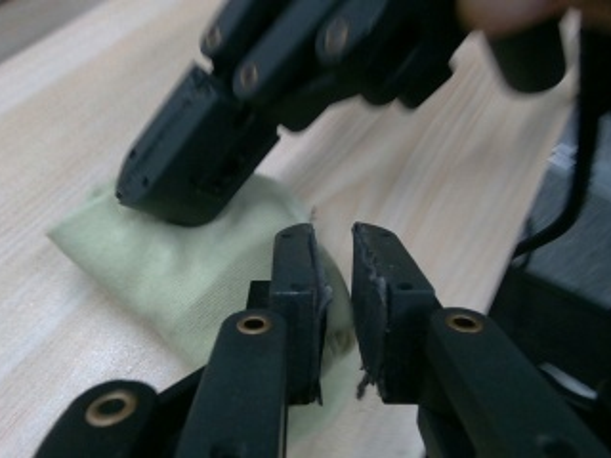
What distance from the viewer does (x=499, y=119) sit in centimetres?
19.5

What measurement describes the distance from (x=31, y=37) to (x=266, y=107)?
0.16m

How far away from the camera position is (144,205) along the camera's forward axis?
101mm

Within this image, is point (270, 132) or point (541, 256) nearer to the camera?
point (270, 132)

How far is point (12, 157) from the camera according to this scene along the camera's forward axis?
0.15 metres

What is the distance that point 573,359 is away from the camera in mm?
317

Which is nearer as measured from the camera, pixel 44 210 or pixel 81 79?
pixel 44 210

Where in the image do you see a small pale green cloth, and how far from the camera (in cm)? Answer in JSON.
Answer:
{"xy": [172, 266], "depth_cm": 10.6}

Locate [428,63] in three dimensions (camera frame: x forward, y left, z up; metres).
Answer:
(0.083, -0.025, 0.033)

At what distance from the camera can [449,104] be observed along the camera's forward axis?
0.20m

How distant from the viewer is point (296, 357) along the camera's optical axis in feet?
0.22

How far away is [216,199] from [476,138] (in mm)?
131

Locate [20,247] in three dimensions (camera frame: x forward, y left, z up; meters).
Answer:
(0.134, 0.095, -0.006)

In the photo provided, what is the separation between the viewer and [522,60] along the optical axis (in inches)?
5.15

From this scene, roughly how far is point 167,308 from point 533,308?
326 millimetres

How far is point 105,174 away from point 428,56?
0.12m

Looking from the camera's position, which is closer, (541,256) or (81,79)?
(81,79)

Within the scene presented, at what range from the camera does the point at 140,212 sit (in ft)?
0.33
